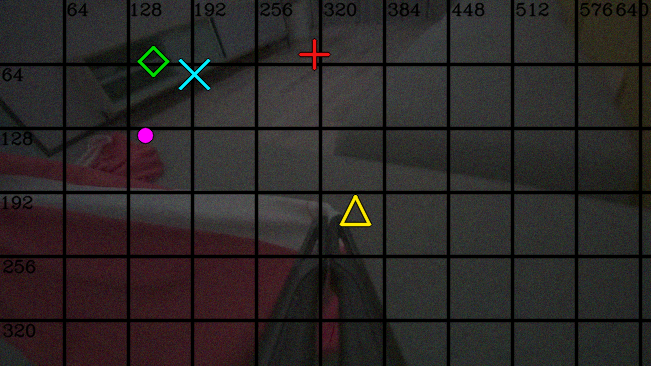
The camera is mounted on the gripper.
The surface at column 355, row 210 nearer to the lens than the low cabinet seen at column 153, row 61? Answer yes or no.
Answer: Yes.
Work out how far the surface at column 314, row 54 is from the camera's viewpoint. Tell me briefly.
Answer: 2.50 meters from the camera.
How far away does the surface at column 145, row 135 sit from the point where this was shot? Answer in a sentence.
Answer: The depth is 1.64 meters.
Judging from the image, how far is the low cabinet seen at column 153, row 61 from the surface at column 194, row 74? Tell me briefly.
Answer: Around 0.30 meters.
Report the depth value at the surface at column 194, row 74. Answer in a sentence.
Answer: Its depth is about 2.03 meters.
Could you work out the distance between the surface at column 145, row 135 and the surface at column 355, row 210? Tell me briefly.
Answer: Best guess: 1.88 meters.
